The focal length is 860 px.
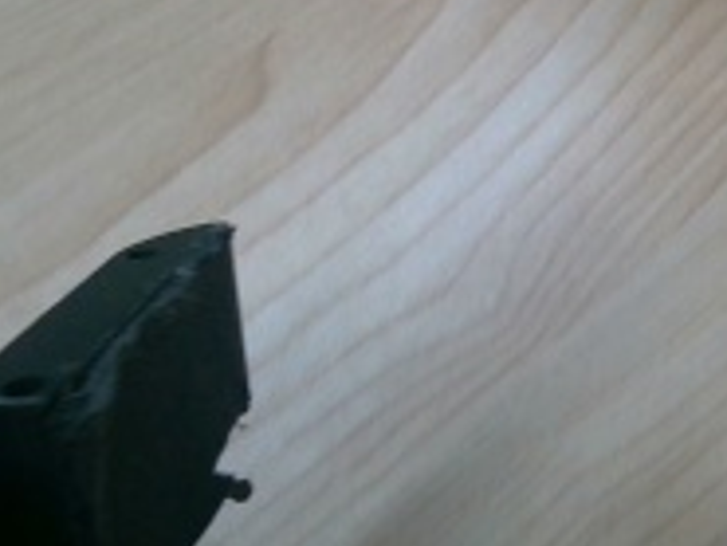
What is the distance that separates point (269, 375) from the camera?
138mm

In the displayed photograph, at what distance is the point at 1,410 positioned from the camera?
0.070 metres

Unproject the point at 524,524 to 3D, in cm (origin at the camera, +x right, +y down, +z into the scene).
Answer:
(2.3, 3.6, 12.0)

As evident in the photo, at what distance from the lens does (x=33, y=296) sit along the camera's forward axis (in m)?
0.151

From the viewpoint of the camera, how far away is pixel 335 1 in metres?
0.178

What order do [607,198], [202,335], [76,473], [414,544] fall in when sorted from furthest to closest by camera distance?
[607,198] > [414,544] > [202,335] > [76,473]

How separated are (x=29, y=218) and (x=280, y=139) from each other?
4.5cm

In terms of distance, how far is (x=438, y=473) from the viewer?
126 millimetres

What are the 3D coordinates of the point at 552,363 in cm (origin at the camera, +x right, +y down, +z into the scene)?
(3.0, 1.4, 13.2)

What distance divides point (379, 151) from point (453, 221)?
21 millimetres

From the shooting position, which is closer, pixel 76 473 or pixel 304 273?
pixel 76 473

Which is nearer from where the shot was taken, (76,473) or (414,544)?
(76,473)

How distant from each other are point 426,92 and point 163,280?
0.089 metres

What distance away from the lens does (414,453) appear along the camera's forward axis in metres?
0.128

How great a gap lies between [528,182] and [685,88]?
38 millimetres

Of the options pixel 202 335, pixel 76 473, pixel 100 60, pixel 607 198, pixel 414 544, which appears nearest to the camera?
pixel 76 473

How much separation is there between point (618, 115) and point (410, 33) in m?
0.045

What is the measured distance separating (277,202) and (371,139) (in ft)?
0.069

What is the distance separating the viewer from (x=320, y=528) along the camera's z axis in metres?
0.125

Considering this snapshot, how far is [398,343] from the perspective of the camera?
13.8cm

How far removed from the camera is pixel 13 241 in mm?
158

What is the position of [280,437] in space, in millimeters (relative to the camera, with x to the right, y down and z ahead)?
(-12, 25, 133)

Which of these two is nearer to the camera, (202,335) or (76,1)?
(202,335)
